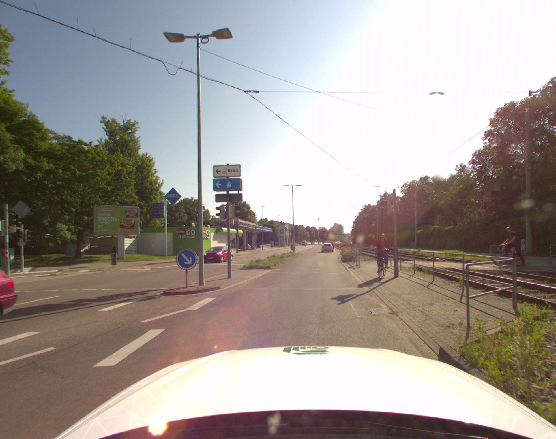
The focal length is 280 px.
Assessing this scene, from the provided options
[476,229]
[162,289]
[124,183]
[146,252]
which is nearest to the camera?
[162,289]

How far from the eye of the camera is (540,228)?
1822 centimetres

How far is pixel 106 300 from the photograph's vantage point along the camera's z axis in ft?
25.8

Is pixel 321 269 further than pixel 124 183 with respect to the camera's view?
No

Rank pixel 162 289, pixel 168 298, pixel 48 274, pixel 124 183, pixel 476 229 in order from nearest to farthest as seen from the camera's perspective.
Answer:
pixel 48 274, pixel 168 298, pixel 162 289, pixel 476 229, pixel 124 183

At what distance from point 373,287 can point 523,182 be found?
79.2ft

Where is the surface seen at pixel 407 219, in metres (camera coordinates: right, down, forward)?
(26.61, 0.04, 55.03)

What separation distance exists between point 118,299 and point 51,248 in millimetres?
39203

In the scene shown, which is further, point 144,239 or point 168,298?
point 144,239

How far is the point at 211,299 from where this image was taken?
7585 mm

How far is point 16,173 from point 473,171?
49235mm

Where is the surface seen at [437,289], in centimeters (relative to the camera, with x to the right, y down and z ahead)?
(460, 198, 753)

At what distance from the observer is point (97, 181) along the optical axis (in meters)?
27.5

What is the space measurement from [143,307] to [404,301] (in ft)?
20.7

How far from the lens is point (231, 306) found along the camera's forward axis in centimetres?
664

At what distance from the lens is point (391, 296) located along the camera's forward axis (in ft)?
23.4

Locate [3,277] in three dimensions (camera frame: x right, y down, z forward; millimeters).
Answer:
(-5201, 1126, 5770)

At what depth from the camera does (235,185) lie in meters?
12.1

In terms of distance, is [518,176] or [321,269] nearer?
[321,269]

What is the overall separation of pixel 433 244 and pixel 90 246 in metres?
43.6

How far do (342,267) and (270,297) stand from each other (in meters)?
8.91

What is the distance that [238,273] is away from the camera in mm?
13443

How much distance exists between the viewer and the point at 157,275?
14475 millimetres
